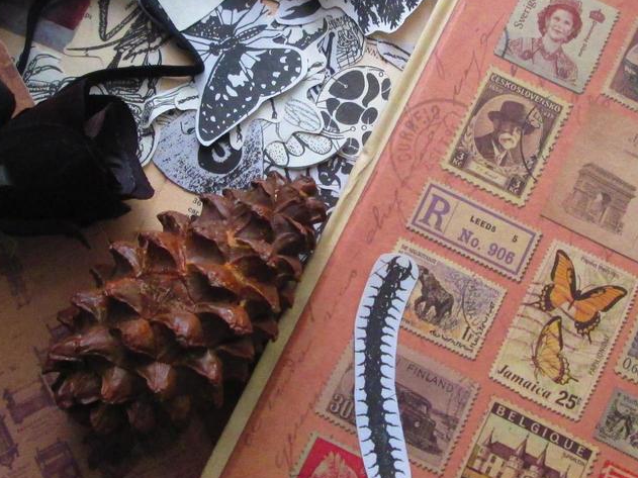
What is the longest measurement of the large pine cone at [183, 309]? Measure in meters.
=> 0.098
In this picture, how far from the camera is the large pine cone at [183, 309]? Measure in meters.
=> 0.463
